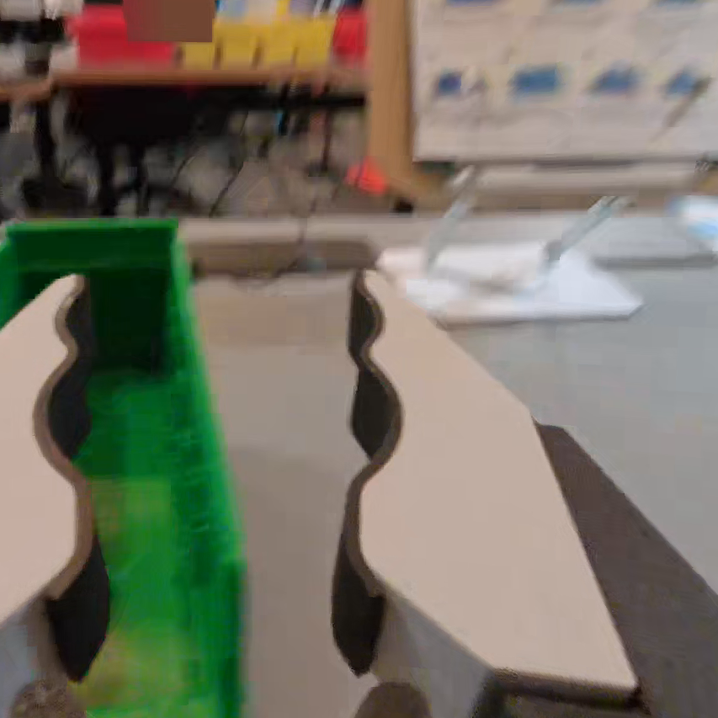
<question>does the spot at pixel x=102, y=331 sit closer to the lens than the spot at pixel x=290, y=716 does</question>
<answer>No</answer>
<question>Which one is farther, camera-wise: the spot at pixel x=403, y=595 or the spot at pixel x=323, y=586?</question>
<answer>spot at pixel x=323, y=586</answer>
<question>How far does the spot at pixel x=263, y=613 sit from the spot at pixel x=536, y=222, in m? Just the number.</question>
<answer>0.710</answer>
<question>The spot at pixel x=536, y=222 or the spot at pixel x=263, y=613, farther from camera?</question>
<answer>spot at pixel x=536, y=222</answer>
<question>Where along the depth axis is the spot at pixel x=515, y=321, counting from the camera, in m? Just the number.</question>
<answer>0.676</answer>
